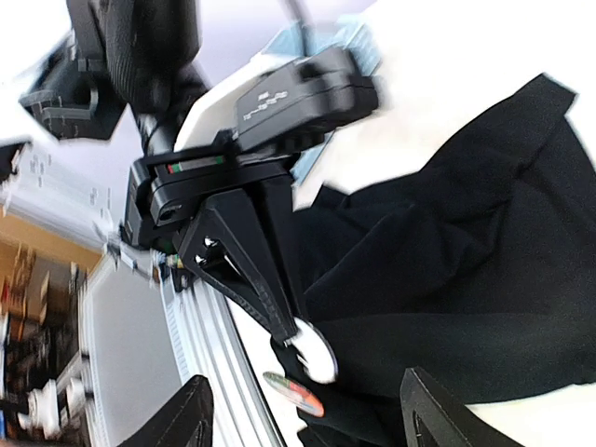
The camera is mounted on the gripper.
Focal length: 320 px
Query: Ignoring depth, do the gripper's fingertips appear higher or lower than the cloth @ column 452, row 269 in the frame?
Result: The gripper's fingertips are lower in the frame.
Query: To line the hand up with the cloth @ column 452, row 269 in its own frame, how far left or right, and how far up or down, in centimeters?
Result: Move 14.2 centimeters right and 6.6 centimeters down.
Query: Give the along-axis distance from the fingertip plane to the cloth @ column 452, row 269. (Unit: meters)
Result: 0.167 meters or so.
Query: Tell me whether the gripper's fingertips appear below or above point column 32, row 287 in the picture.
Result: In the picture, the gripper's fingertips are below point column 32, row 287.
